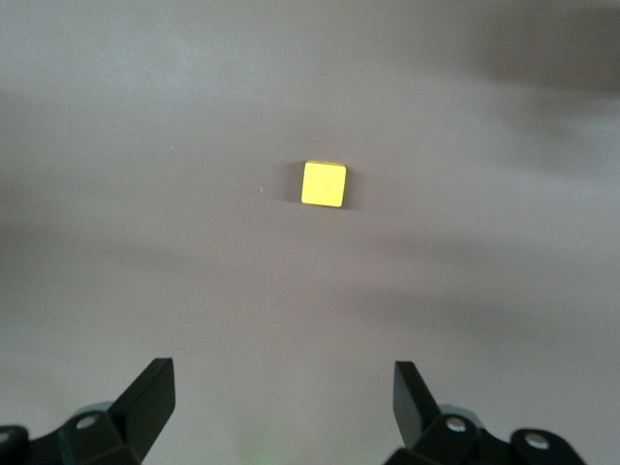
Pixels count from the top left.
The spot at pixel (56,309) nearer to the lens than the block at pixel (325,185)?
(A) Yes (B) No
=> (B)
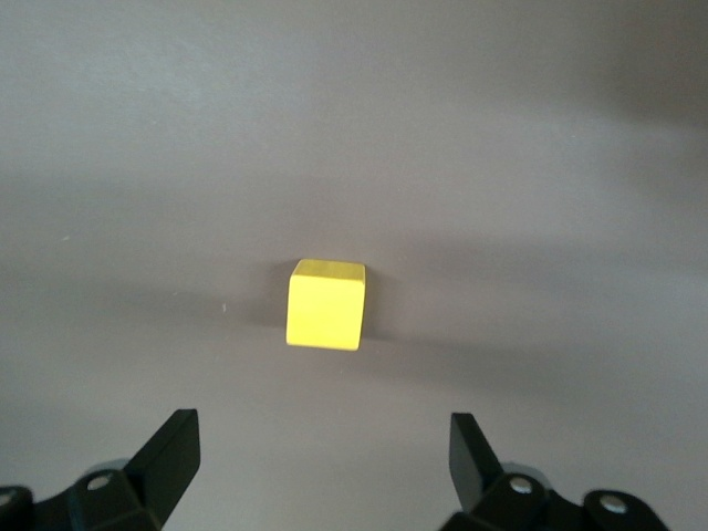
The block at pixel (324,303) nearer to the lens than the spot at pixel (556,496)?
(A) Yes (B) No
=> (B)
